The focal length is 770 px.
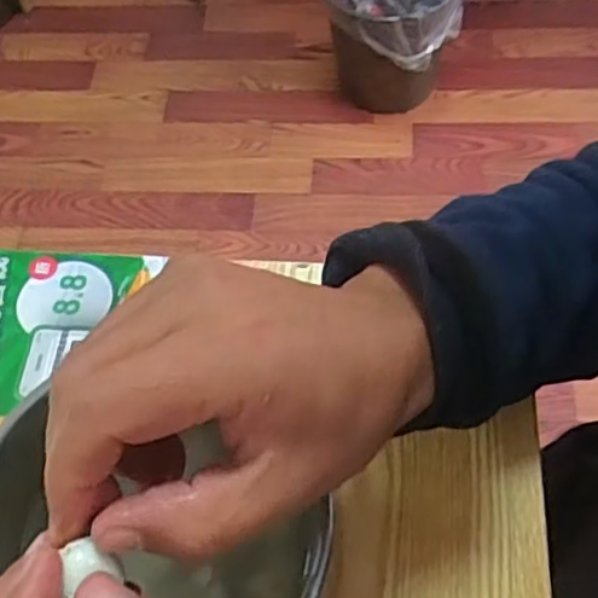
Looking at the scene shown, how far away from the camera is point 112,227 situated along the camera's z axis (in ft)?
4.407

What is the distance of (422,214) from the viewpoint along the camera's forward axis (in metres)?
1.361

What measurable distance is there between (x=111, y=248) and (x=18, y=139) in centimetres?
32.3

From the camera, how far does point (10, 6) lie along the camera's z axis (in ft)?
5.097

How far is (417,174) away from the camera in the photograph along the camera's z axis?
1.408m

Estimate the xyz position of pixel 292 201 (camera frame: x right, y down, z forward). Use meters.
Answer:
(-0.011, -0.177, 1.392)

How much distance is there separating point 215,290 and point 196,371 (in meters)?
0.030

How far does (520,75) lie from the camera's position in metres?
1.505

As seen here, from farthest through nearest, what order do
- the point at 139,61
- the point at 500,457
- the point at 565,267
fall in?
the point at 139,61 > the point at 500,457 > the point at 565,267

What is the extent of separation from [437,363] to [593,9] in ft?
5.044

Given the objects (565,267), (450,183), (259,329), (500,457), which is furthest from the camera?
(450,183)

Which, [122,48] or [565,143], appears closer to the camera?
[565,143]

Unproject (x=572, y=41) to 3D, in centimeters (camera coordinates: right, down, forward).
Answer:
(55.5, -52.3, 154.1)

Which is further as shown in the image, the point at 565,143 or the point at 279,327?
the point at 565,143

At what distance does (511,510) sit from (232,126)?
120.7 centimetres

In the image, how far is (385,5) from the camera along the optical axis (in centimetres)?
131.6

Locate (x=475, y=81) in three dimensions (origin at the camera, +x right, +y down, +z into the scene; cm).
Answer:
(34.7, -42.8, 149.8)

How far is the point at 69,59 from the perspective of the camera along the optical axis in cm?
156.3

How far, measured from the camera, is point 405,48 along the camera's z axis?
1298 mm

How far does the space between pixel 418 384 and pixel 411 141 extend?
1.219 m

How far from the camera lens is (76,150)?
144.3 centimetres

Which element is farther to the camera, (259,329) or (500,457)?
(500,457)

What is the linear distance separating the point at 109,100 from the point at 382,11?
0.567 meters
